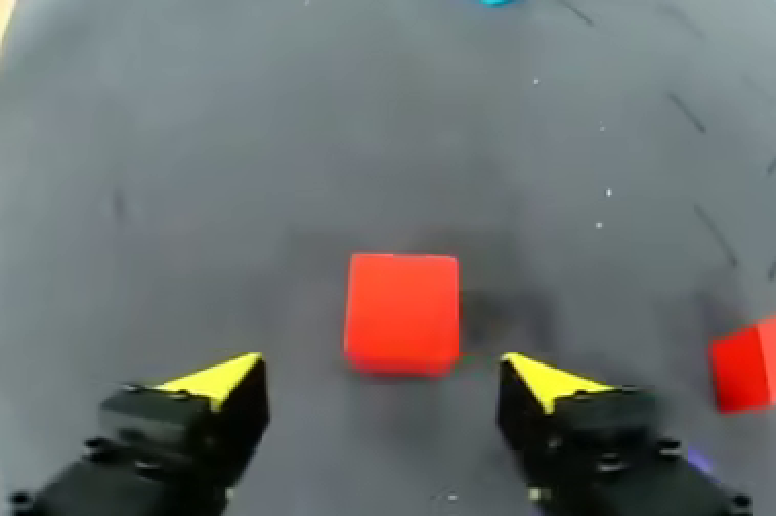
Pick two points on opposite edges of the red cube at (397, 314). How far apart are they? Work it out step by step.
True span: about 3.0 cm
Edge pixels: (345, 313), (460, 316)
Apparent span = sqrt((460 - 345)^2 + (316 - 313)^2) = 115 px
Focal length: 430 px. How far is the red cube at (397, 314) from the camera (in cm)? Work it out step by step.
Depth = focal length * true span / apparent span = 430 * 3.0 / 115 = 11.2 cm
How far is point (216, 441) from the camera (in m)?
0.068
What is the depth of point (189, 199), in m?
0.165
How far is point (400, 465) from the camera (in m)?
0.119
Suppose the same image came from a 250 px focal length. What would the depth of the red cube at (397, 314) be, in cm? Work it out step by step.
Depth = focal length * true span / apparent span = 250 * 3.0 / 115 = 6.5 cm
